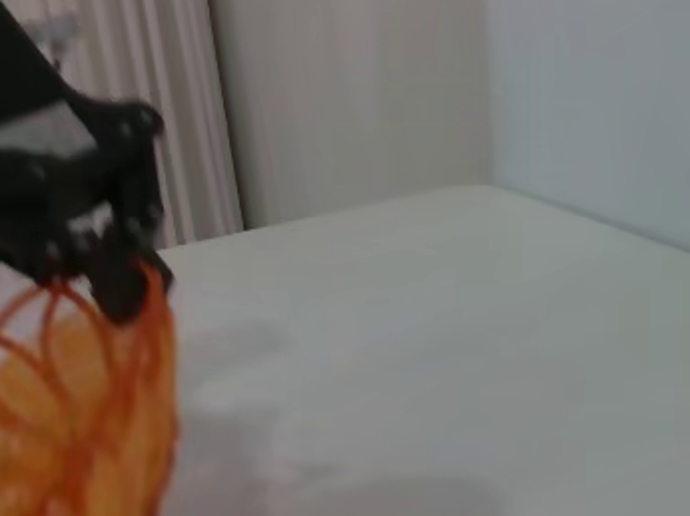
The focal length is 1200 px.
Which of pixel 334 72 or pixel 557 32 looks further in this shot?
pixel 334 72

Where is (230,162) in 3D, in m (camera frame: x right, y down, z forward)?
(-0.153, -0.129, 1.659)

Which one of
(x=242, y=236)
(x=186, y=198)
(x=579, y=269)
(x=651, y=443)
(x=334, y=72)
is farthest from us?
(x=186, y=198)

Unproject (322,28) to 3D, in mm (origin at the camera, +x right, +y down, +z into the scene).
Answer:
(-22, -228, 1217)

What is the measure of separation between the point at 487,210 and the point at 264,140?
0.693 metres

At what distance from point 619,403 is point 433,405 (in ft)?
0.262

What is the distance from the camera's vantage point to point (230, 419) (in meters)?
0.533

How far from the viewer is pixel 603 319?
59.6 cm

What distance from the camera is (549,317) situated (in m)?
0.608

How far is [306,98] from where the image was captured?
1308mm

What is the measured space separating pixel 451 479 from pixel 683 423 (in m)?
0.100

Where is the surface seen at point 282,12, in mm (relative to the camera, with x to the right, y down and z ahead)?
(-66, -262, 1313)

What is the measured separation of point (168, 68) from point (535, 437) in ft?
3.889

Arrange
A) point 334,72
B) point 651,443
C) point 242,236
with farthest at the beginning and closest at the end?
point 334,72 → point 242,236 → point 651,443

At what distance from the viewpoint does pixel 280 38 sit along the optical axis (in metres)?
1.338

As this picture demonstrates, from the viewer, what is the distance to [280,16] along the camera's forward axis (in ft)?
4.342

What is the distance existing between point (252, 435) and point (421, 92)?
567 mm

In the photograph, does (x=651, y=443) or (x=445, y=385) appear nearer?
(x=651, y=443)

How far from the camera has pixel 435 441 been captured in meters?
0.489

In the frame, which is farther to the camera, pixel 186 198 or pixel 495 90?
pixel 186 198

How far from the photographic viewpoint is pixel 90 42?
5.033 feet

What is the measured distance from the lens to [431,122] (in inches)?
40.31

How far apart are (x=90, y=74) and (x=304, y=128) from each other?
0.351 meters
